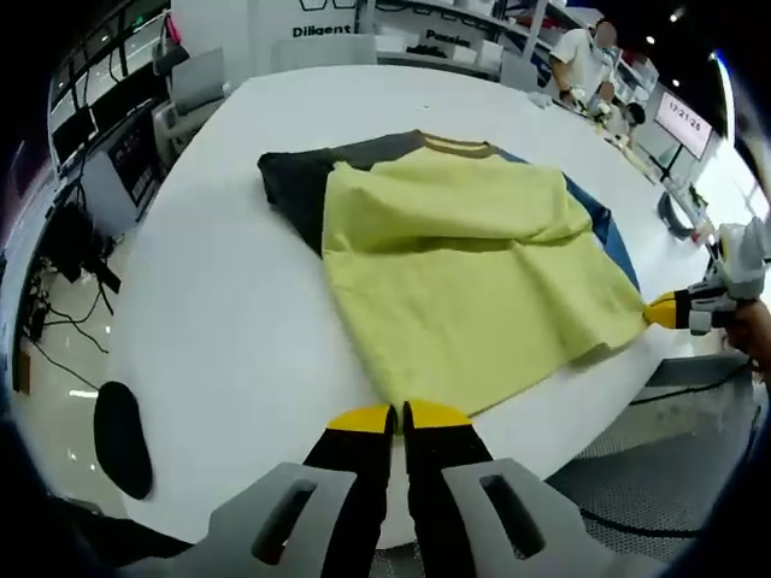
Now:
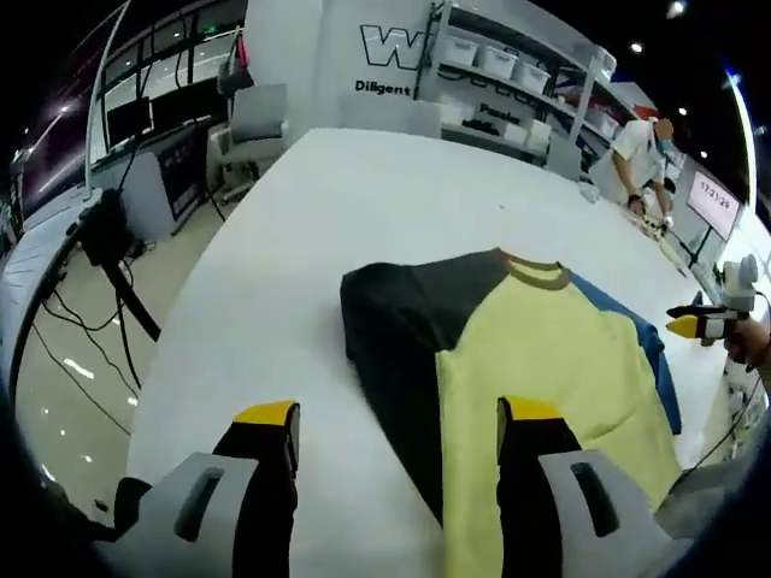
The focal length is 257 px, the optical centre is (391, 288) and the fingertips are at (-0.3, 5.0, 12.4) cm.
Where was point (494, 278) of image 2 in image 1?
[406, 148]
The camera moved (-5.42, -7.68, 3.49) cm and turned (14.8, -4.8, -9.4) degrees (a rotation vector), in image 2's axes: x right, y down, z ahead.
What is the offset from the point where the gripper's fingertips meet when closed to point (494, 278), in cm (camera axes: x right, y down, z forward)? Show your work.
In image 1: (406, 148)
Lens distortion: large, but it has little effect on this depth
Corrected for the turn = (406, 148) rotated by (-14.8, 4.8, 9.4) degrees = (441, 229)
Shift in x = 441 − 494 = -53 px
Pixels from centre = 441 − 391 = 50 px
Depth = (focal length × move right − pixels from centre × move ahead) / shift = (257 × (-5.42) − 50 × 3.49) / (-53) = (-1392.94 − 174.5) / (-53) = -1567.44 / (-53) = 29.6 cm
Right of the camera ≈ 12.6 cm
Down from the camera ≈ -1.2 cm
From the fingertips = (right, down, depth) − fingertips = (12.6, -1.2, 29.6) − (-0.3, 5.0, 12.4) = (12.9, -6.2, 17.2) cm
Would closing now pinch that exact spot? no
